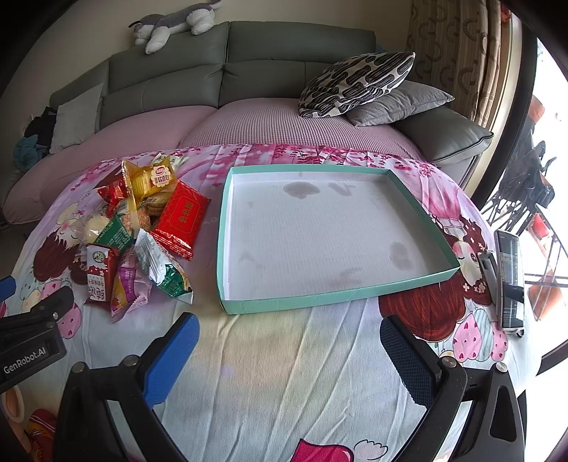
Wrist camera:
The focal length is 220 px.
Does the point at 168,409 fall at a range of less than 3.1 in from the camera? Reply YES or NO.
NO
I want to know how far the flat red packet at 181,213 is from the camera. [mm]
251 mm
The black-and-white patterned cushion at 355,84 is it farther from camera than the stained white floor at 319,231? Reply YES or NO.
YES
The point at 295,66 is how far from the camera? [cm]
73.3 cm
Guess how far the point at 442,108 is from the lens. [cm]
48.3 cm
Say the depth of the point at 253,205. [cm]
29.9 cm
